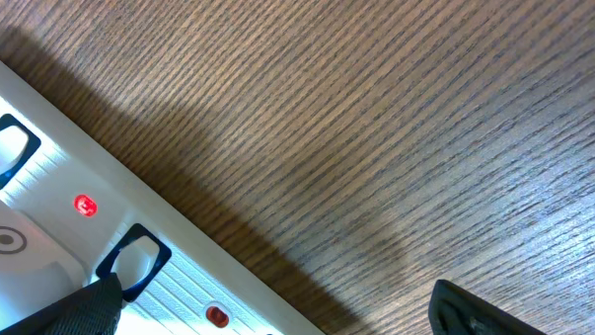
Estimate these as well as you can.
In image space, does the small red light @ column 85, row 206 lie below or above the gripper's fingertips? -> Above.
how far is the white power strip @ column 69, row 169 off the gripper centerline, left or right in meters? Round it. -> 0.07 m left.
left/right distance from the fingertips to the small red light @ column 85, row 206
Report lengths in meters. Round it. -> 0.06 m left.
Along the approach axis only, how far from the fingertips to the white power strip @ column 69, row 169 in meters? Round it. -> About 0.02 m.
